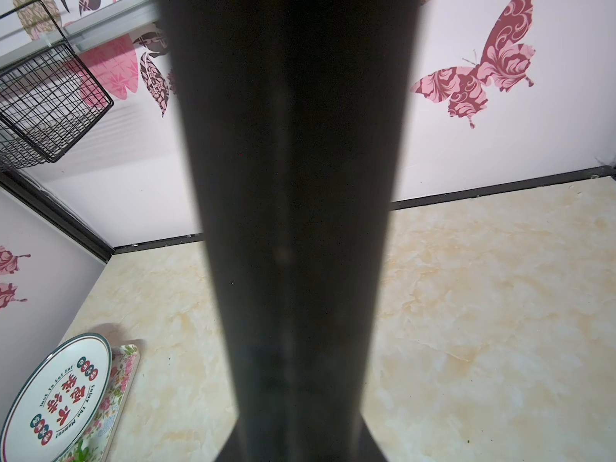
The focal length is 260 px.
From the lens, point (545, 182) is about 0.509 m away.
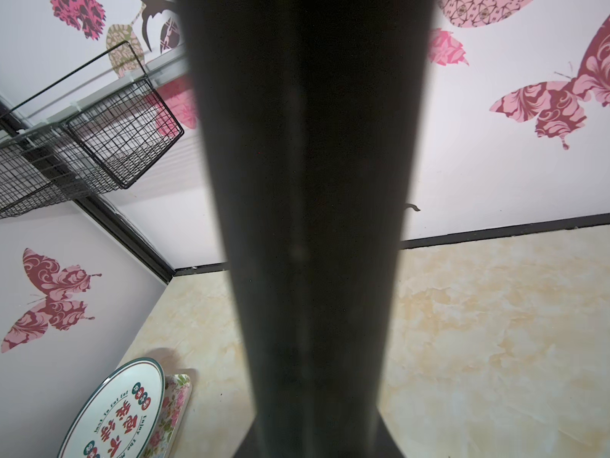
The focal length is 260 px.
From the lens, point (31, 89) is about 0.459 m away.
